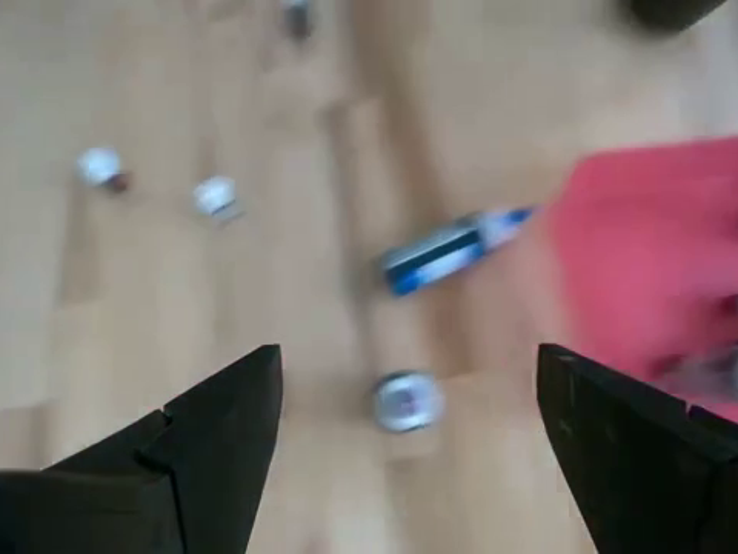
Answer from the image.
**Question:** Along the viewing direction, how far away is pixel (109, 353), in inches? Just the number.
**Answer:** 14.1

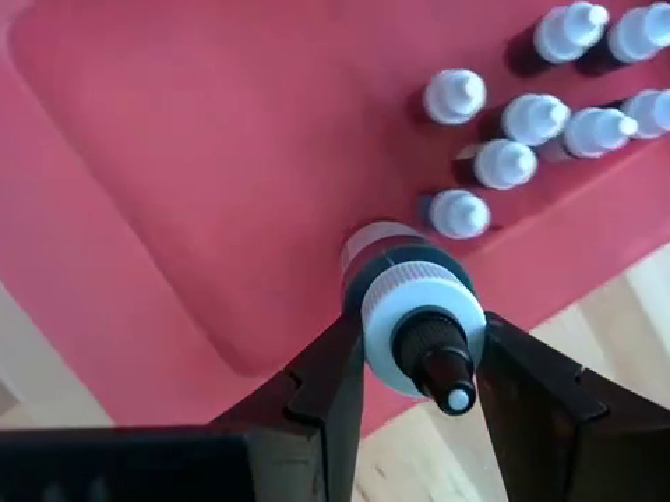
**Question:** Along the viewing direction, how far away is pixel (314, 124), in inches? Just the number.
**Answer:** 7.4

